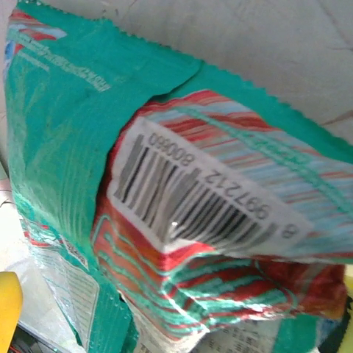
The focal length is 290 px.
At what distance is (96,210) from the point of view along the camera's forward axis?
6.0 centimetres

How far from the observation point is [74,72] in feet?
0.234

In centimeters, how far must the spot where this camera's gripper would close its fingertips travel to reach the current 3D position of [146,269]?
4.4

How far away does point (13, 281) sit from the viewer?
0.086 metres

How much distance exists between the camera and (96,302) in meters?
0.103

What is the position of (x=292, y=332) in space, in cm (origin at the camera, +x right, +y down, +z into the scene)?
(2.9, 3.9, 7.3)

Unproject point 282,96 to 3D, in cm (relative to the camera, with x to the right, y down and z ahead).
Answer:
(2.8, -2.1, 7.8)

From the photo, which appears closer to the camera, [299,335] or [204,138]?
[204,138]

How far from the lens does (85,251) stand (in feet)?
0.235

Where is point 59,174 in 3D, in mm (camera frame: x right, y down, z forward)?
(-28, -1, 67)

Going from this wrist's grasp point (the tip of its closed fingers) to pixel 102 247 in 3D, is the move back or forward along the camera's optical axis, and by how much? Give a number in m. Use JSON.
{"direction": "back", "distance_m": 0.031}

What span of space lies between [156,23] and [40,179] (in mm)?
56

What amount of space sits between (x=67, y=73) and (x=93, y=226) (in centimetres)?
4.0

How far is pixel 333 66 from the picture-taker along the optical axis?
70 millimetres

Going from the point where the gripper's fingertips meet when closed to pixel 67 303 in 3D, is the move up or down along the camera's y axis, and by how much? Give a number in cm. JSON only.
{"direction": "down", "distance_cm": 1.8}

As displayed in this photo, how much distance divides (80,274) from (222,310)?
0.065 metres

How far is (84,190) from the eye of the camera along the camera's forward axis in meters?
0.062

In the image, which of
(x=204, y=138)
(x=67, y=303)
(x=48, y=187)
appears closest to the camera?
(x=204, y=138)

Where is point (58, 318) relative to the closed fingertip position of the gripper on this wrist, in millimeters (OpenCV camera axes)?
(-104, 96, 165)

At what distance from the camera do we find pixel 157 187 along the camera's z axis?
0.050 m

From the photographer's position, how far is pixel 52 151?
0.069 meters

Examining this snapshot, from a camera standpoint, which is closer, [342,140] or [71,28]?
[342,140]

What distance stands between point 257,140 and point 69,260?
0.284 ft

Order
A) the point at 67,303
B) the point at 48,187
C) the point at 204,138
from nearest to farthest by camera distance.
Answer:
the point at 204,138, the point at 48,187, the point at 67,303

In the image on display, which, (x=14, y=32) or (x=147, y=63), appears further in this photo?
(x=14, y=32)

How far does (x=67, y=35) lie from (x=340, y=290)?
0.313 ft
